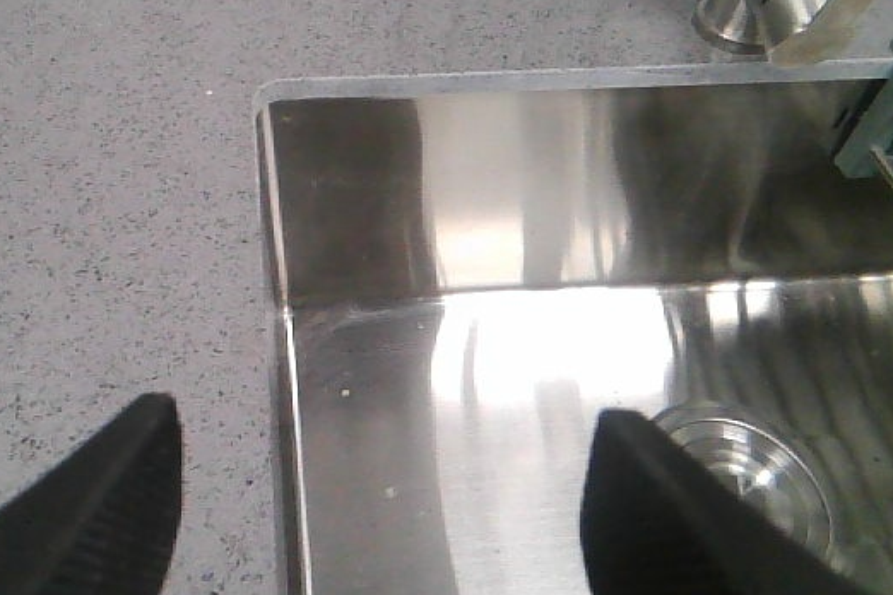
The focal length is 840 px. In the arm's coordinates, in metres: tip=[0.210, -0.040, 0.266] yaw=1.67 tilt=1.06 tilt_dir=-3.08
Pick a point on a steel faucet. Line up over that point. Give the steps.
Steel faucet: at (775, 4)
Going straight down, the gripper lands: below the image
Gap right in the image ≈ 0.240 m
Gap up in the image ≈ 0.308 m
Image right, in the arm's axes = (cos(yaw), sin(yaw)) = (cos(1.67), sin(1.67)) = (-0.099, 0.995)
Image up, in the arm's axes = (-sin(yaw), cos(yaw)) = (-0.995, -0.099)
Move = gap right × image right + gap up × image up = 0.240 × (-0.099, 0.995) + 0.308 × (-0.995, -0.099) = (-0.330, 0.208) m
Target = tip + move = (0.210, -0.040) + (-0.330, 0.208) = (-0.120, 0.168) m
Distance to move = √((-0.330)² + 0.208²) = 0.390 m
Lined up already (within 0.02 m)? 0.390 ≥ 0.02, so no
